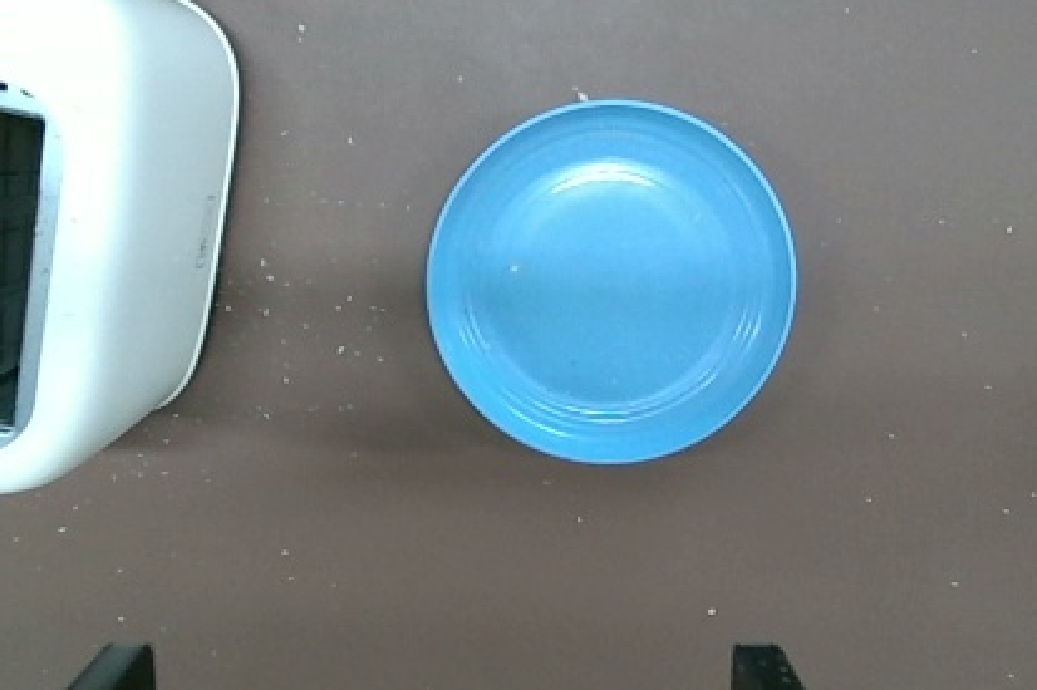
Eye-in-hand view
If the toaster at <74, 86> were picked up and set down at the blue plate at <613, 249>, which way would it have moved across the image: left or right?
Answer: Right.
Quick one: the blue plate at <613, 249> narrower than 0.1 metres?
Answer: No.
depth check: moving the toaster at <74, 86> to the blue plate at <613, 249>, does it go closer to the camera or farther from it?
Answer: Farther.
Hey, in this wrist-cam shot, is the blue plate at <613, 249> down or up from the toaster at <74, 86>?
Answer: Down.
